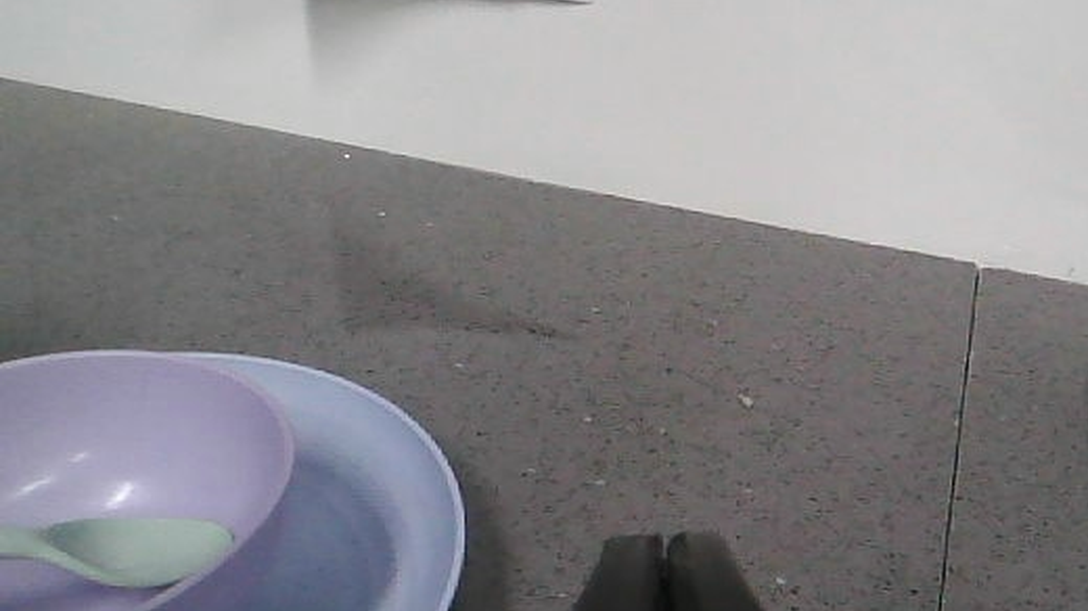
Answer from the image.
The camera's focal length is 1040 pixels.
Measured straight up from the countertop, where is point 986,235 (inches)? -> 1.1 inches
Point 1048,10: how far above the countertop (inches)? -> 6.0 inches
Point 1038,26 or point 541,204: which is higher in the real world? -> point 1038,26
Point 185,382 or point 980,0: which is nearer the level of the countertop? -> point 185,382
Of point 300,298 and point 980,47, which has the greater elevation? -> point 980,47
